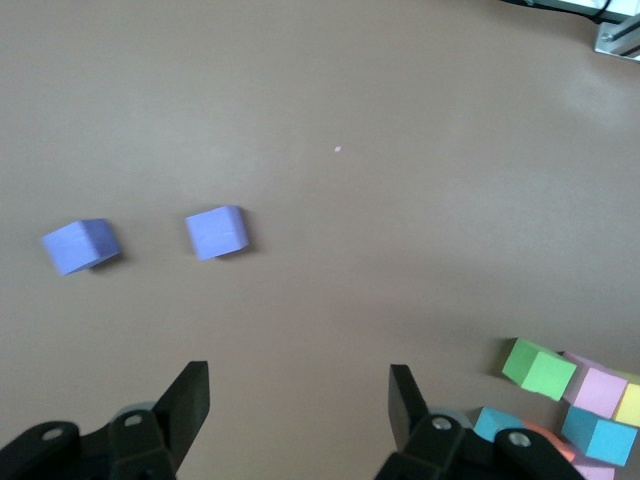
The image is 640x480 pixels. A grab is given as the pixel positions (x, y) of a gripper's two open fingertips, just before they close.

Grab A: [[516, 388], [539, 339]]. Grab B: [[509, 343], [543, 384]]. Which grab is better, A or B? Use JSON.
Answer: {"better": "A", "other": "finger_hits_object"}

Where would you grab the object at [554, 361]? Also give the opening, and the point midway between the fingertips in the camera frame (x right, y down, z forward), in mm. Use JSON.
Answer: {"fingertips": [[524, 393], [551, 341]], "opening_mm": 88, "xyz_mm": [321, 185, 575]}

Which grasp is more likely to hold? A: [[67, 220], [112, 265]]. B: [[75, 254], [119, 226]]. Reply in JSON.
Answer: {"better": "A", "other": "finger_hits_object"}

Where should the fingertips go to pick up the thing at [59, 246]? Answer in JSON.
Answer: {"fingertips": [[84, 214], [88, 274]]}

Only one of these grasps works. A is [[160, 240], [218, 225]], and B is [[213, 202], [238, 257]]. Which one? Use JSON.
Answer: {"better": "B", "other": "finger_hits_object"}

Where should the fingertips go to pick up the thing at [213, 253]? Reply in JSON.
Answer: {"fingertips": [[212, 205], [228, 256]]}

